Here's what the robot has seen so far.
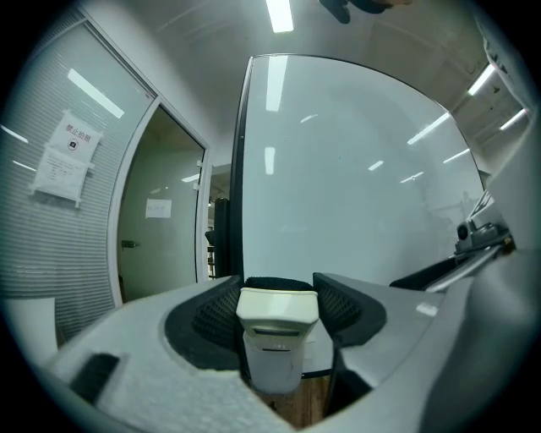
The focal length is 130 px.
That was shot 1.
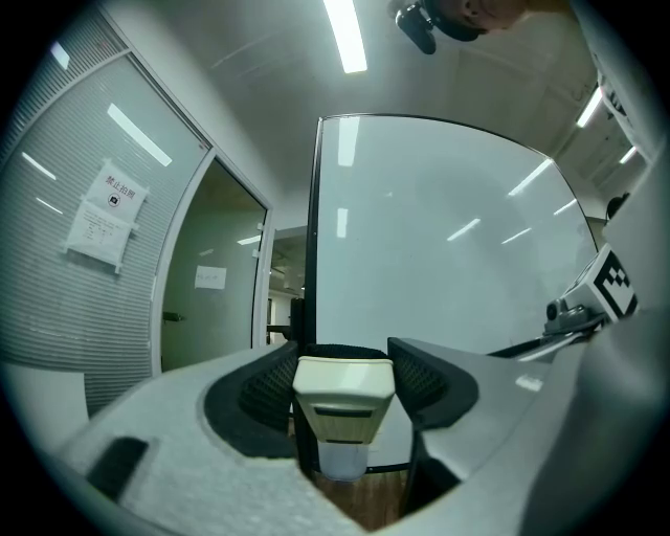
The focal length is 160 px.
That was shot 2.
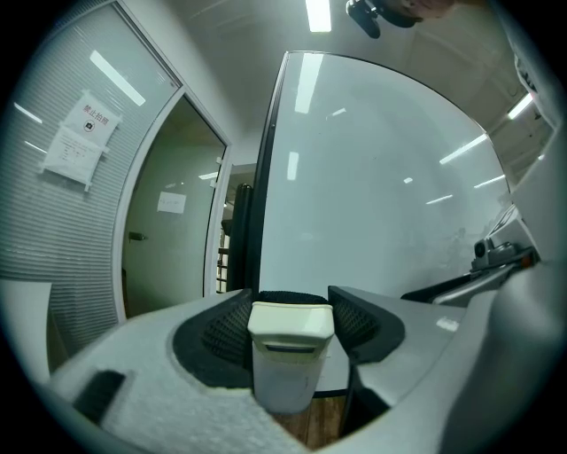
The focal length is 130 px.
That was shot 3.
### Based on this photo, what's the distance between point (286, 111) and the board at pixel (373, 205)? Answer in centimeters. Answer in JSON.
{"answer_cm": 22.1}

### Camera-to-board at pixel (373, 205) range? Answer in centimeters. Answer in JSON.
{"answer_cm": 16.8}

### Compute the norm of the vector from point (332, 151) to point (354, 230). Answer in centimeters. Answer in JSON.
{"answer_cm": 12.3}

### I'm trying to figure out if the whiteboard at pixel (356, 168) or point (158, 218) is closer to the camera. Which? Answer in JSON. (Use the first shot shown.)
{"answer": "whiteboard at pixel (356, 168)"}

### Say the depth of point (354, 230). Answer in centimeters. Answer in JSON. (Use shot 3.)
{"answer_cm": 16.5}

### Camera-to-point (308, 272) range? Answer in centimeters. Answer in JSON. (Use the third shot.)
{"answer_cm": 16.0}

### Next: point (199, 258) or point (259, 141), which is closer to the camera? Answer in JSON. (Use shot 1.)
{"answer": "point (259, 141)"}

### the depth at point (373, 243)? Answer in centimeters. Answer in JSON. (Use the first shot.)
{"answer_cm": 16.9}

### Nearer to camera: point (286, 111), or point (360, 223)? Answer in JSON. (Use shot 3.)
{"answer": "point (360, 223)"}

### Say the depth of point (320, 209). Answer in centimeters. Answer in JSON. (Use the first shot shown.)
{"answer_cm": 18.2}

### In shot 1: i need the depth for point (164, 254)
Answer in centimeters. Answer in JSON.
{"answer_cm": 103.5}

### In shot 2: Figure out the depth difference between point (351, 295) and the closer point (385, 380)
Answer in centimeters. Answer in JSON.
{"answer_cm": 18.5}

